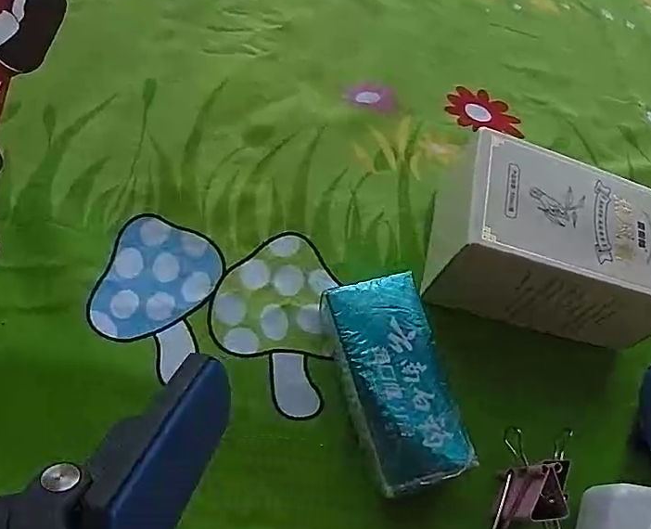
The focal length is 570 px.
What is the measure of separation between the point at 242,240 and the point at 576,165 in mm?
130

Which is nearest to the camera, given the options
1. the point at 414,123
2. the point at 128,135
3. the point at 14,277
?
the point at 14,277

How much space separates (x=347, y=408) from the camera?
0.197m

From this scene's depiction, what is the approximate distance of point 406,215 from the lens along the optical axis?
0.235 m

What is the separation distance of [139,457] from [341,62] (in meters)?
0.221

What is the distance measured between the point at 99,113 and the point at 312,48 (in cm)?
10.6

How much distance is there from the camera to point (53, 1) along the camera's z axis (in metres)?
0.247

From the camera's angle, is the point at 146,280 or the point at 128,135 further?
the point at 128,135

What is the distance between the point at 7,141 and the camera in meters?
0.214

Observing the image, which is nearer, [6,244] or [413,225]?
[6,244]

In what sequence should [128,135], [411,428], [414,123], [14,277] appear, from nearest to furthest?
1. [411,428]
2. [14,277]
3. [128,135]
4. [414,123]

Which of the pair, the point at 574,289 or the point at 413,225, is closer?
the point at 574,289

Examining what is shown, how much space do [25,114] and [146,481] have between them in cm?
19.6

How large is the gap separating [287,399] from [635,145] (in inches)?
9.24

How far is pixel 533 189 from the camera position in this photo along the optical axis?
189 millimetres

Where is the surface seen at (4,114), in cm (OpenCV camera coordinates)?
(-14.5, -6.0, 21.8)

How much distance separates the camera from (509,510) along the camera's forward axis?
178 millimetres

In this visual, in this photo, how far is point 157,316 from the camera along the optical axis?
0.198 meters

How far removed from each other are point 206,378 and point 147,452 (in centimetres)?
2.6

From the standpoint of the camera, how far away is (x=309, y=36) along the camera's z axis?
267 millimetres

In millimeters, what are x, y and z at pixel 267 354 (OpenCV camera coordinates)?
(-21, 32, 200)

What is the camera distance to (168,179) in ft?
0.725

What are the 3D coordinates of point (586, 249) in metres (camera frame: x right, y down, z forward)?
(0.089, -0.004, 0.182)
